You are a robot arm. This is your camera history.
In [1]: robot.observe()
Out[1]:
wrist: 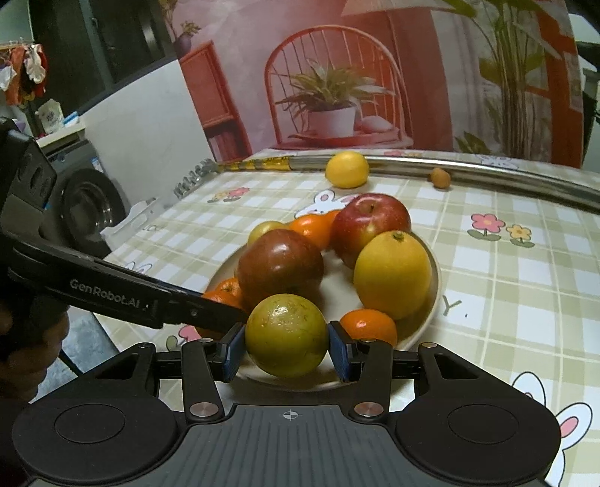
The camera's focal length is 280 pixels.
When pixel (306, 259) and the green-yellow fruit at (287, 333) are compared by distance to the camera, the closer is the green-yellow fruit at (287, 333).
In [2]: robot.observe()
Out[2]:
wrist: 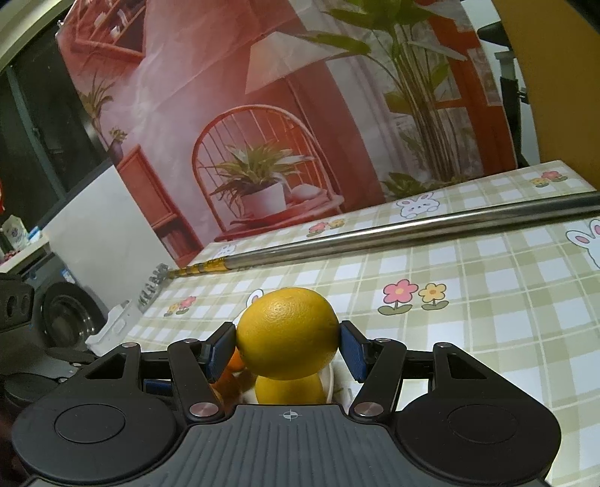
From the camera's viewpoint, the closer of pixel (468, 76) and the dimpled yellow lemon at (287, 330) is the dimpled yellow lemon at (287, 330).
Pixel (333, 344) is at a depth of 11.7 cm.
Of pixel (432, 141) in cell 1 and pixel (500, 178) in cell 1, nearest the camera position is pixel (500, 178) in cell 1.
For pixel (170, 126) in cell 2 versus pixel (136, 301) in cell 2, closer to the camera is pixel (170, 126) in cell 2.
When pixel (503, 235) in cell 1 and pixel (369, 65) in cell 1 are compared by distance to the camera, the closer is pixel (503, 235) in cell 1.
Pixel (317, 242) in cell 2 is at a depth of 43.8 cm.
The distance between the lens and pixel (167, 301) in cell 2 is 59.8 cm.
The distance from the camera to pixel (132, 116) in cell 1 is 121.0 cm.
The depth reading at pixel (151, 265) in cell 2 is 147.3 cm.
